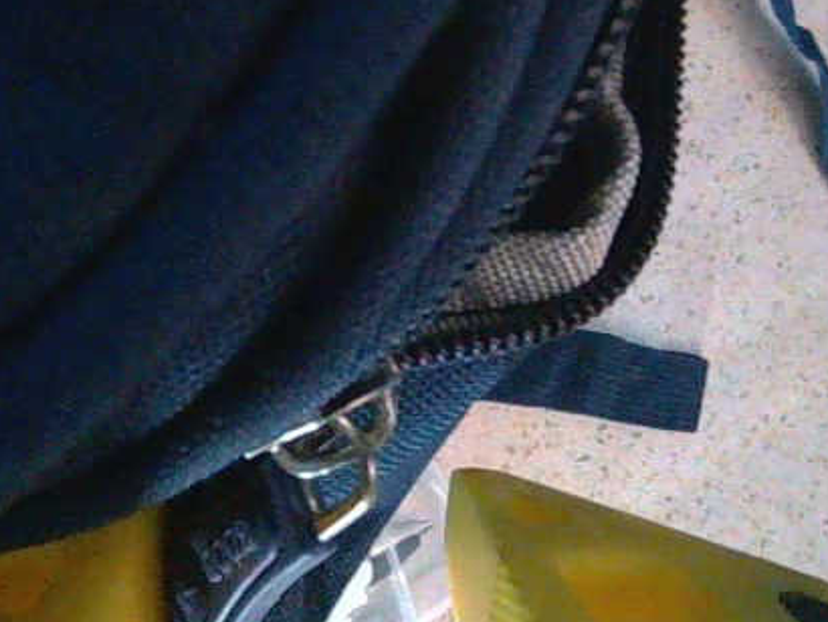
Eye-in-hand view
How far forward until the jaws are level with the webbing strap at <606, 382>? (Unit: inches) Round it. Return JSON.
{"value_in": 5}
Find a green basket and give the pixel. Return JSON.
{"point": null}
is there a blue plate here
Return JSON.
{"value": false}
